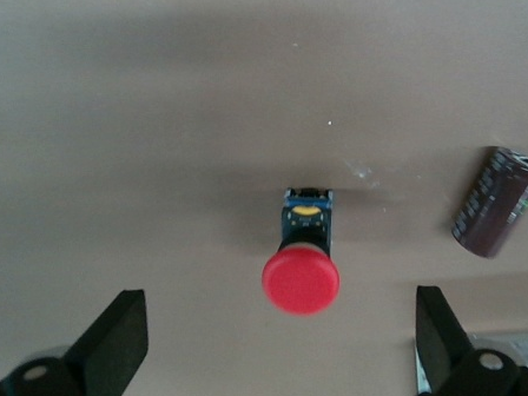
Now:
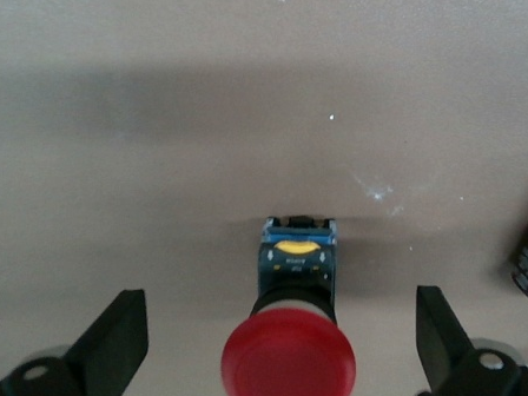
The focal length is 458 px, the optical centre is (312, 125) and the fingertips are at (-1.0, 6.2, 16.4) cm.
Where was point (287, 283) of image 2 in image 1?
[300, 233]
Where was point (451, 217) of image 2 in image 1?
[412, 189]
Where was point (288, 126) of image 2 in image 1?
[300, 128]
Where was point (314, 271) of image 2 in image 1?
[316, 226]
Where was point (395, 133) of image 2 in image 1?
[373, 134]
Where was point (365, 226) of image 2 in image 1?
[353, 195]
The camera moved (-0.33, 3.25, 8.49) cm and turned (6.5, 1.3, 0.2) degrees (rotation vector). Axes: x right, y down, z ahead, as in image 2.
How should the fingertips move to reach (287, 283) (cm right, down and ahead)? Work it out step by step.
Match in image 1: (300, 233)
Lens distortion: small
Without the rotation = (300, 233) rotated by (-6.5, -1.3, -0.2) degrees = (289, 290)
Disparity in y = 290 − 283 = 7 px, too small to triangulate
Estimated depth ≈ 15.6 cm
Right of the camera = (x − centre x) × depth ÷ focal length = (287 − 312) × 15.6 ÷ 458 = -0.9 cm
Down from the camera = (y − centre y) × depth ÷ focal length = (283 − 125) × 15.6 ÷ 458 = 5.4 cm
From the fingertips = (right, down, depth) − fingertips = (-0.9, 5.4, 15.6) − (-1.0, 6.2, 16.4) = (0.1, -0.8, -0.8) cm
Between the fingers? yes
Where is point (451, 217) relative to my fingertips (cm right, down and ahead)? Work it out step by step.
Match in image 1: (412, 189)
Lens distortion: small
Without the rotation = (412, 189) rotated by (-6.5, -1.3, -0.2) degrees = (404, 242)
Disparity in x = 404 − 451 = -47 px
Pixels from centre = 404 − 312 = 92 px
Depth = (focal length × move right − pixels from centre × move ahead) ÷ disparity = (458 × (-0.33) − 92 × 8.49) ÷ (-47) = (-151.14 − 781.08) ÷ (-47) = -932.22 ÷ (-47) = 19.8 cm
Right of the camera = (x − centre x) × depth ÷ focal length = (451 − 312) × 19.8 ÷ 458 = 6.0 cm
Down from the camera = (y − centre y) × depth ÷ focal length = (217 − 125) × 19.8 ÷ 458 = 4.0 cm
From the fingertips = (right, down, depth) − fingertips = (6.0, 4.0, 19.8) − (-1.0, 6.2, 16.4) = (7.0, -2.2, 3.4) cm
Between the fingers? no
